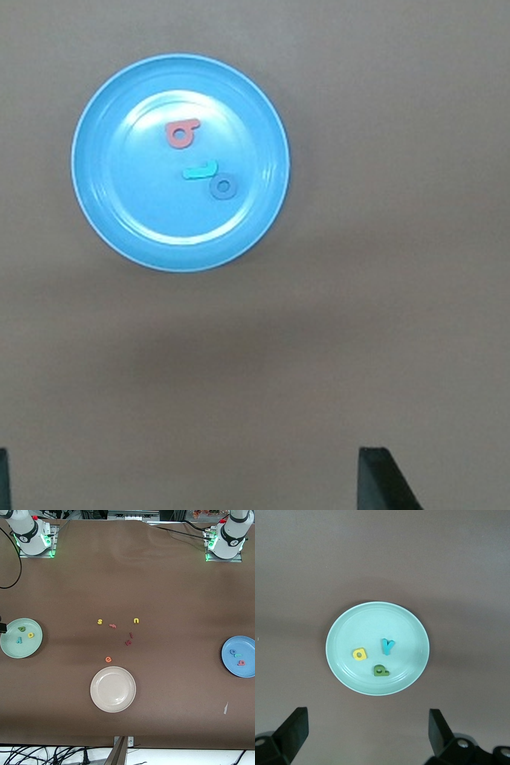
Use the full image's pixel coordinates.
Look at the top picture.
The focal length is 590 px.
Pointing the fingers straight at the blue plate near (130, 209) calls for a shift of 0.08 metres left and 0.05 metres up.
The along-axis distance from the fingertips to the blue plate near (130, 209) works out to 0.40 metres.
